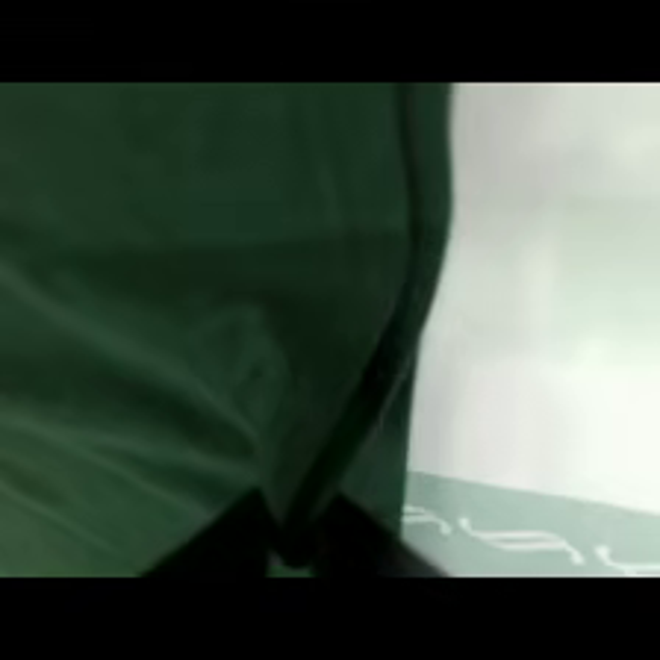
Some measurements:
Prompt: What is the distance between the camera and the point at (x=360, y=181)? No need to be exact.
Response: 6 inches

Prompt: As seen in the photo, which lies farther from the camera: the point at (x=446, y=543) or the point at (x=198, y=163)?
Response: The point at (x=446, y=543)

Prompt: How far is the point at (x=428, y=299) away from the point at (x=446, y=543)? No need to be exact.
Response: 4 inches

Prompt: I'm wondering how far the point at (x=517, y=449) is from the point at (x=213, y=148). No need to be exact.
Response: 4 inches

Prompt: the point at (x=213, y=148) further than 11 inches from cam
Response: No

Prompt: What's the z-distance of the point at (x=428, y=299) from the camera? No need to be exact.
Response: 7 inches

